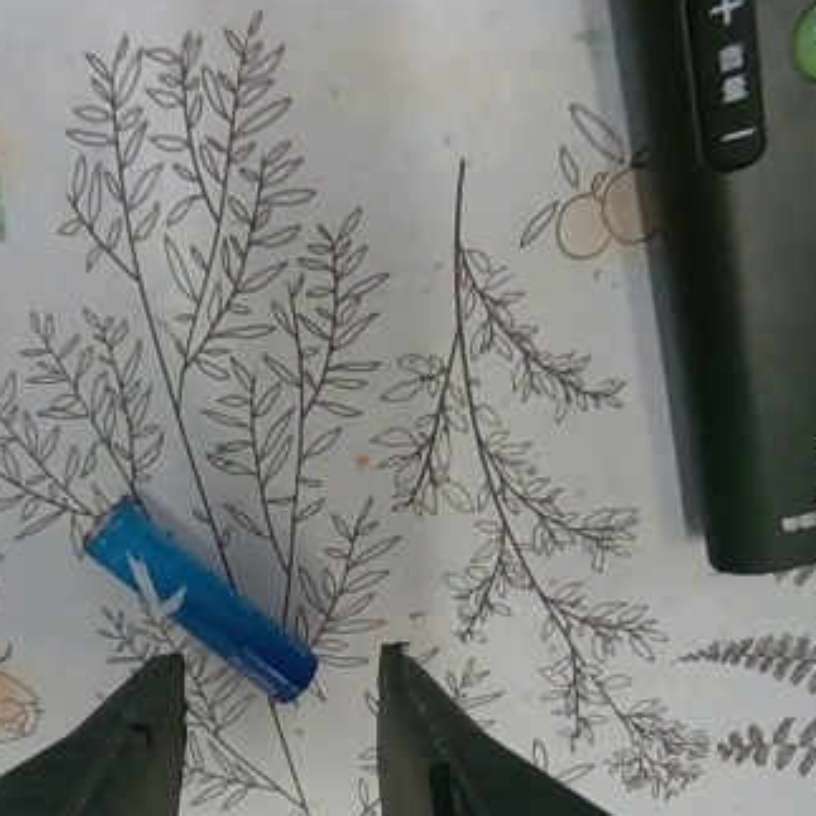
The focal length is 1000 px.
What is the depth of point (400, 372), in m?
0.15
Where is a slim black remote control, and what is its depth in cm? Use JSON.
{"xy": [812, 56], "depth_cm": 11.5}
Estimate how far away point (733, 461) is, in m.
0.14
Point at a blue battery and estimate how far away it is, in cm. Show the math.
Position in the image: (127, 546)
Edges: (101, 519), (303, 691)
Size in the image = √((303 − 101)² + (691 − 519)²) = 265 px
True size ≈ 4.4 cm
Depth = focal length × true size / size in the image = 1000 × 4.4 / 265 = 16.6 cm
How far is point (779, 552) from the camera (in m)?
0.15
